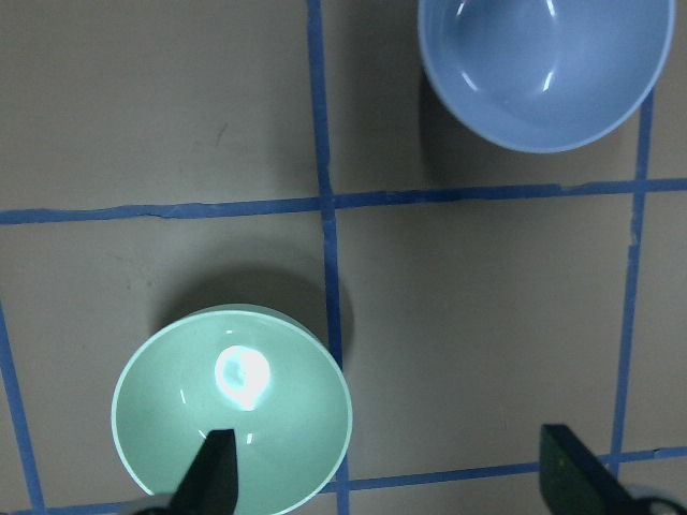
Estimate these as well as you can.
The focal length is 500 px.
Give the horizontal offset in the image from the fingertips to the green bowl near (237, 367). 3.7 inches to the left.
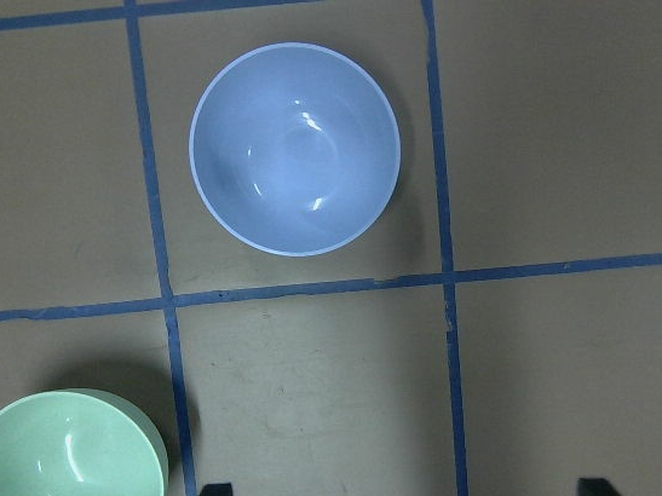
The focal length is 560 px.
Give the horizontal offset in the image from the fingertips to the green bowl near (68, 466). 10.4 inches to the left.
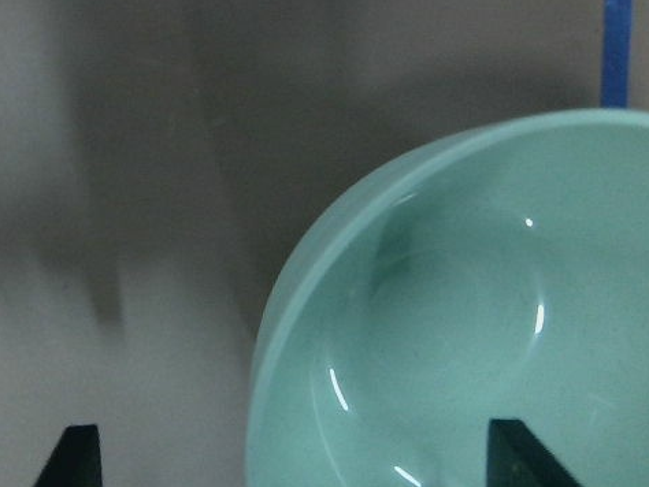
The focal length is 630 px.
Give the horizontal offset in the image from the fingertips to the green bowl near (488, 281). 2.6 inches to the right.
